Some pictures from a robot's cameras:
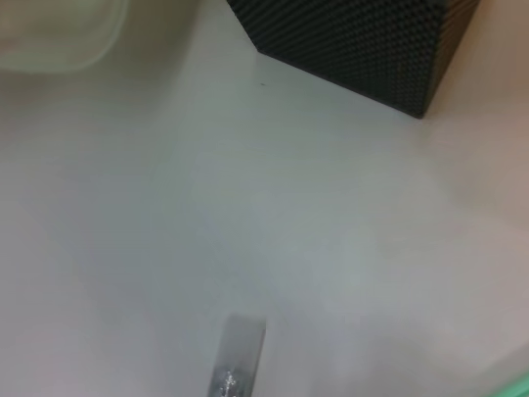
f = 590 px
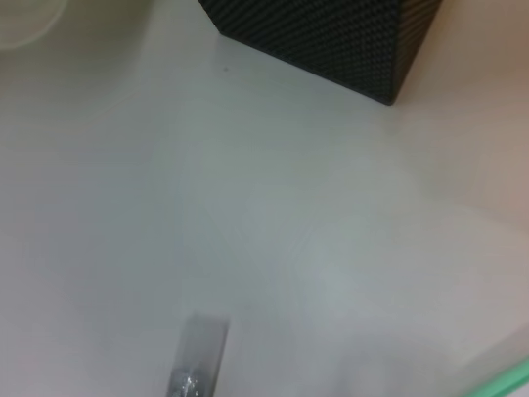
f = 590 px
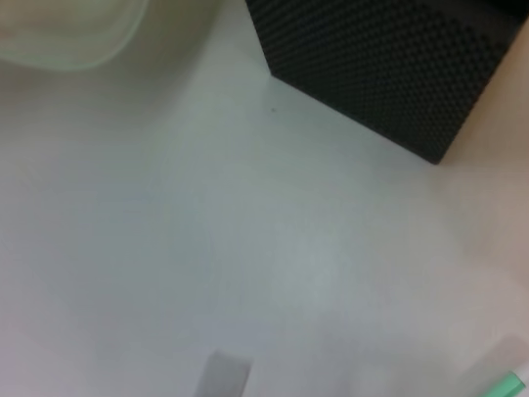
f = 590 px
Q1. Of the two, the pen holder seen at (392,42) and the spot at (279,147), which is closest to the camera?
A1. the pen holder seen at (392,42)

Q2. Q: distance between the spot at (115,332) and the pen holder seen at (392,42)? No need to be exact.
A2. 14 cm

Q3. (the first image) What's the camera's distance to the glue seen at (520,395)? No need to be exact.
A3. 19 cm

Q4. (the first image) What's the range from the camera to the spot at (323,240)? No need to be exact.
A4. 22 cm

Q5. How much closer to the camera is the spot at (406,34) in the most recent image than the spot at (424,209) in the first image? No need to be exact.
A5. 8 cm

